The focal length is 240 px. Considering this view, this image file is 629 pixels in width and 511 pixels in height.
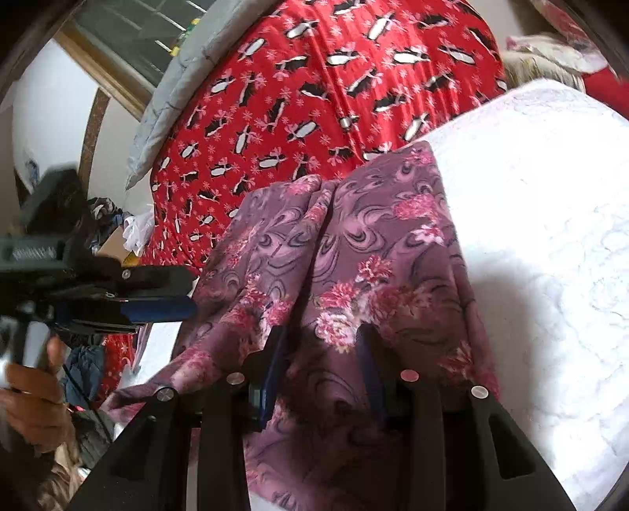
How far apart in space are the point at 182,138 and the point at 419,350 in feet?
1.641

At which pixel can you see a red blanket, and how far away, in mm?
[334, 79], 268 mm

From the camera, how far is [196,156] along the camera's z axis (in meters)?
0.391

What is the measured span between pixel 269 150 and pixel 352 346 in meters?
0.364

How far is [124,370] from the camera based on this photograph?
2.042 ft

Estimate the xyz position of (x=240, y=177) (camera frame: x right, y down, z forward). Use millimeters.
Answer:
(-148, -171, 418)

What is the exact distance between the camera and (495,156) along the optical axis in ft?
0.457

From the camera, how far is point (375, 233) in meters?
0.148

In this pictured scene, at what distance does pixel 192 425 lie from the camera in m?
0.063

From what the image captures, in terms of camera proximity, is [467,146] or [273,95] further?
[273,95]

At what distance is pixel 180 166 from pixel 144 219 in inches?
15.49

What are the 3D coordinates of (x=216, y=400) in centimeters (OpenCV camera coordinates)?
(-3.3, 4.2, 6.4)

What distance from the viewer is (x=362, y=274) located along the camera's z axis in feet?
0.447

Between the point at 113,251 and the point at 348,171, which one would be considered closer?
the point at 348,171

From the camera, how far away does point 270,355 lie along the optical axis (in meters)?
0.093

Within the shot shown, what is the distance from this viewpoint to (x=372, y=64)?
0.242 metres

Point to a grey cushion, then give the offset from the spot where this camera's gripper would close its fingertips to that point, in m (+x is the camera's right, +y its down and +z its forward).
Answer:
(173, 110), offset (-0.261, -0.319, 0.175)

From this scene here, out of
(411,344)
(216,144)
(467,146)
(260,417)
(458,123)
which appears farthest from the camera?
(216,144)

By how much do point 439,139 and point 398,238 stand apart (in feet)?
0.575
